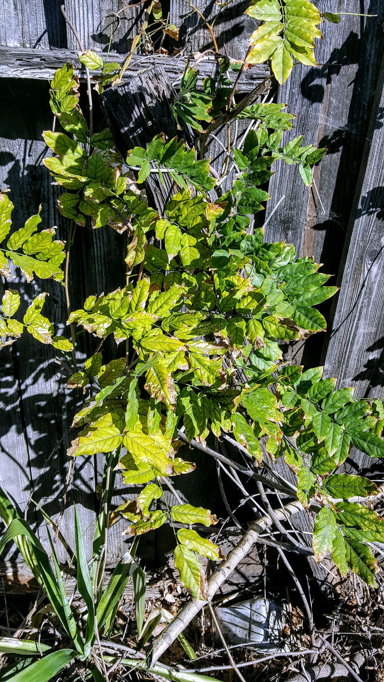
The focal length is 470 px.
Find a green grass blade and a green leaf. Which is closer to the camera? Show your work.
Green grass blade: pixel (84, 582), depth ≈ 97.4 cm
Green leaf: pixel (348, 486), depth ≈ 82.0 cm
Compare the depths: 82.0 < 97.4
Closer to the camera: green leaf
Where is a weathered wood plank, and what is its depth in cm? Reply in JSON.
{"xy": [142, 121], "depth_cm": 91.3}
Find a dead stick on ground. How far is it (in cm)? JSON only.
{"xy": [217, 582], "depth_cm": 100.9}
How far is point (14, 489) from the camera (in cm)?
132.2
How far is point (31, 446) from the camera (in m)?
1.275
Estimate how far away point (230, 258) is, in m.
0.841
